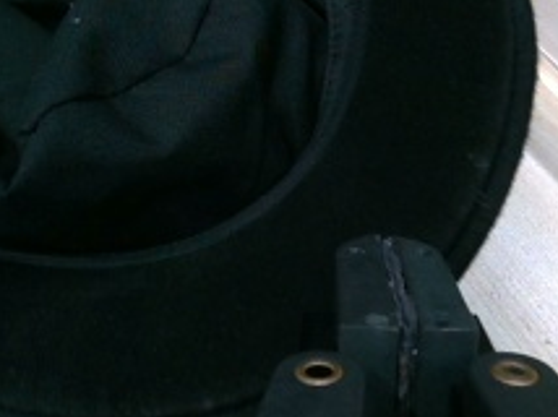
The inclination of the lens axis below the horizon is 61°.
